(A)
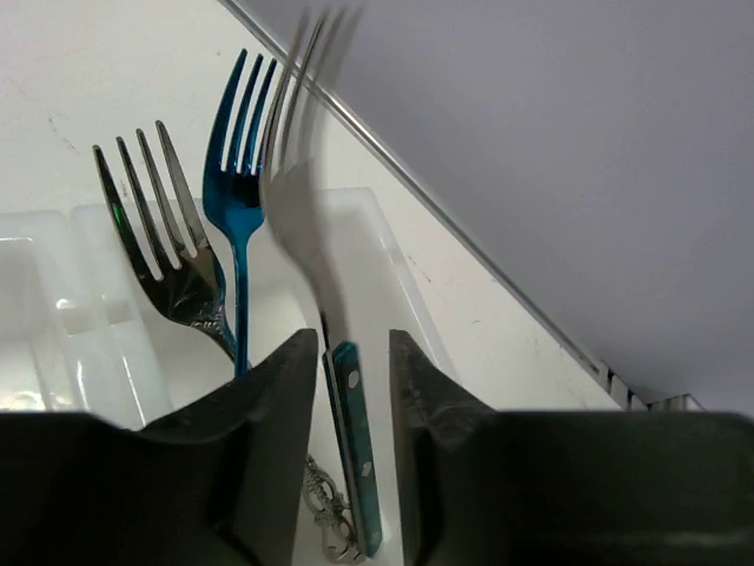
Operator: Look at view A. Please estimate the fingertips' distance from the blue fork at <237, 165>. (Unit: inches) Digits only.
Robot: 2.7
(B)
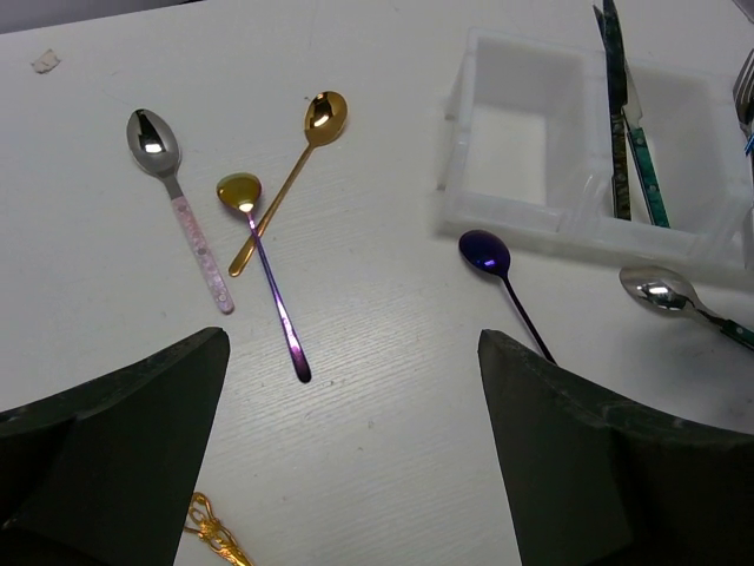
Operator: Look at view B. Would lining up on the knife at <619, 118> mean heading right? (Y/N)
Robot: Y
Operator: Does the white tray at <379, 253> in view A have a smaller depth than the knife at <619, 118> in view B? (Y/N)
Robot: Y
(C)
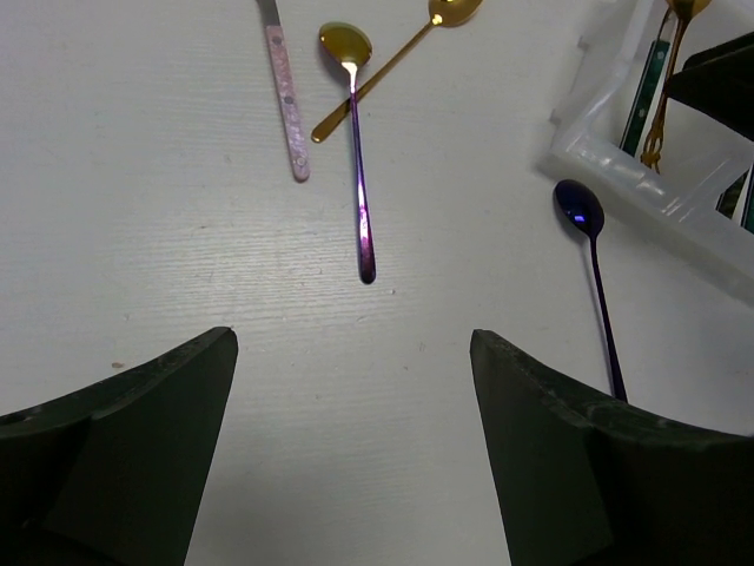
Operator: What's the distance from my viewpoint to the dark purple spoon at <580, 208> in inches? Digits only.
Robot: 14.9
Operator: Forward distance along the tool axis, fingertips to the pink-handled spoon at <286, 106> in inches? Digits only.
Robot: 9.0
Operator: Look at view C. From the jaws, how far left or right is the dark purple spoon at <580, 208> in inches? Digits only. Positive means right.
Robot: 7.0
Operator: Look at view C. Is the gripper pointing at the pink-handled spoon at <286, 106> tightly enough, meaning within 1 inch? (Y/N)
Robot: N
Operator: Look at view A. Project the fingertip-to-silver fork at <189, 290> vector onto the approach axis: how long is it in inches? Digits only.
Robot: 0.6
